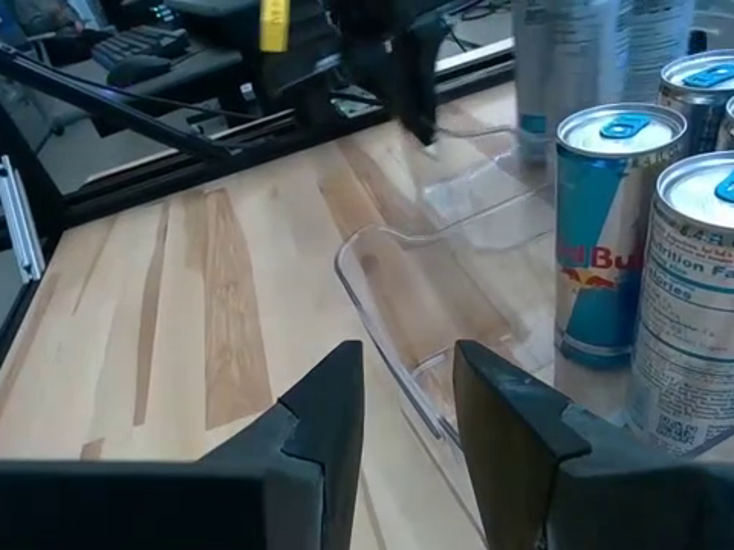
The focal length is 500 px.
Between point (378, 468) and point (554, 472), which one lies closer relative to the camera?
point (554, 472)

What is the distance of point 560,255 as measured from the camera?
0.264 metres

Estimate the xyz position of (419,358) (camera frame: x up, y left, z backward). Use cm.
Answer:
(-5.5, -3.5, -33.2)

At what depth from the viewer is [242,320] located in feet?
1.330

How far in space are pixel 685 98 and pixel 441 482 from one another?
228mm

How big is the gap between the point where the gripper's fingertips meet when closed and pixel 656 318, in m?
0.146

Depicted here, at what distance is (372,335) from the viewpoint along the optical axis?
1.179 ft

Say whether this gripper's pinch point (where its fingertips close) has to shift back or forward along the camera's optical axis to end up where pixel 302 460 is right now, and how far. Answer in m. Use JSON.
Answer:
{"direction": "back", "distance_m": 0.051}

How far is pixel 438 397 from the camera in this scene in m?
0.303

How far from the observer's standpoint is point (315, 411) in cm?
7.1

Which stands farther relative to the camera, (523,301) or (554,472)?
(523,301)

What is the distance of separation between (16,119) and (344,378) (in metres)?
0.646

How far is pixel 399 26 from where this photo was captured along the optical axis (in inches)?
13.08

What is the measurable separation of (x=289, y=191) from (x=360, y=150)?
0.365 feet

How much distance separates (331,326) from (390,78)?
0.600 ft

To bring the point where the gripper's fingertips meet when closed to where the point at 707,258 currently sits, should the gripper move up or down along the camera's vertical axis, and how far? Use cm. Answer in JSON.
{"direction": "up", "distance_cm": 2.5}

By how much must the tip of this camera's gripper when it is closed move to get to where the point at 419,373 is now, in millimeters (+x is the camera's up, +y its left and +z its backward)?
(-44, -26, -212)

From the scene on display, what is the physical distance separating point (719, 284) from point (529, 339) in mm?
153

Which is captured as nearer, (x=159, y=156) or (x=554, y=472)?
(x=554, y=472)

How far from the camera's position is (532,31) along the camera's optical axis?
35.0 cm

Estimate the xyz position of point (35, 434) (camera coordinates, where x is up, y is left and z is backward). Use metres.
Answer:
(-0.116, 0.240, -0.353)

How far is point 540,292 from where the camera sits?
35.6 cm

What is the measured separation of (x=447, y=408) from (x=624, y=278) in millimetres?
121

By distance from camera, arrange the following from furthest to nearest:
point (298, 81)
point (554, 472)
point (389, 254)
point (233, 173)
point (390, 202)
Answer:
point (233, 173), point (390, 202), point (389, 254), point (298, 81), point (554, 472)

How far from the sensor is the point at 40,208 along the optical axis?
0.603m

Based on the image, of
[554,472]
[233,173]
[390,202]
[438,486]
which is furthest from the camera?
[233,173]

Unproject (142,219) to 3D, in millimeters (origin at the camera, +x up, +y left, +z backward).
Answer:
(68, 276, -606)
